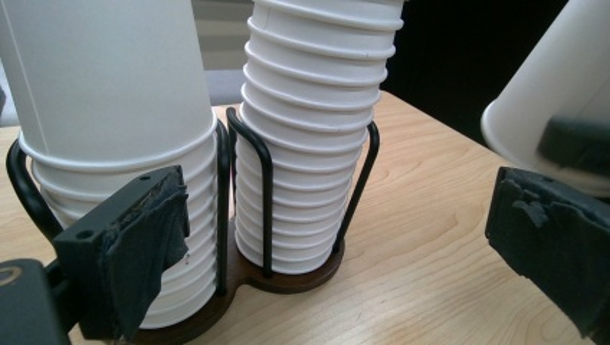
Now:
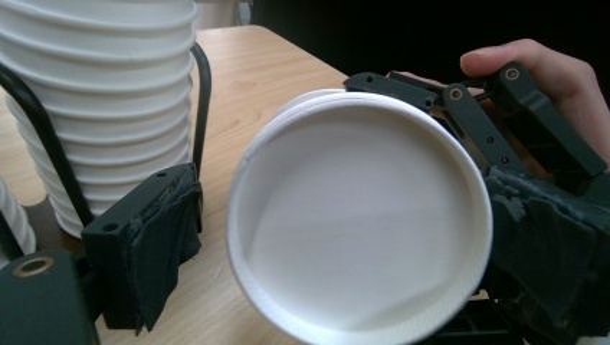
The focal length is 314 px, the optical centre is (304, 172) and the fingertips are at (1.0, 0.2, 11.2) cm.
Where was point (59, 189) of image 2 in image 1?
[258, 223]
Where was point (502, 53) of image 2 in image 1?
out of view
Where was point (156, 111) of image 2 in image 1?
[340, 167]
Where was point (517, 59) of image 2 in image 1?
out of view
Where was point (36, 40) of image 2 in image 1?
[283, 117]
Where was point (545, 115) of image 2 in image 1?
out of view
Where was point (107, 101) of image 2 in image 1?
[312, 158]
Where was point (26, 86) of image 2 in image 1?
[265, 145]
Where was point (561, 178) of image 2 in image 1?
out of view
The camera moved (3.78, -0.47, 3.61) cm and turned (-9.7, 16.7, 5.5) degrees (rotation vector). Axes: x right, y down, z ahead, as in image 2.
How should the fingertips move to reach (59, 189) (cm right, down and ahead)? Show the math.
Match in image 1: (258, 223)
Lens distortion: small
Without the rotation = (258, 223) rotated by (9.7, -16.7, -5.5) degrees = (162, 180)
Shift in x = 162 − 59 = 103 px
Pixels from centre = 162 − 304 = -142 px
Depth = (focal length × move right − pixels from centre × move ahead) / shift = (314 × 3.78 − (-142) × 3.61) / 103 = (1186.92 − (-512.62)) / 103 = 1699.54 / 103 = 16.5 cm
Right of the camera ≈ -13.1 cm
Down from the camera ≈ 0.9 cm
From the fingertips = (right, down, depth) − fingertips = (-13.1, 0.9, 16.5) − (1.0, 0.2, 11.2) = (-14.1, 0.7, 5.3) cm
Between the fingers? no
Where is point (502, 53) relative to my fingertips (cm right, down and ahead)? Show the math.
Match in image 1: out of view, so can't triangulate
Depth ≈ 13.3 cm
Right of the camera = (x − centre x) × depth / focal length = (502 − 304) × 13.3 / 314 = 8.4 cm
Down from the camera = (y − centre y) × depth / focal length = (53 − 172) × 13.3 / 314 = -5.0 cm
From the fingertips = (right, down, depth) − fingertips = (8.4, -5.0, 13.3) − (1.0, 0.2, 11.2) = (7.4, -5.2, 2.1) cm
Between the fingers? no
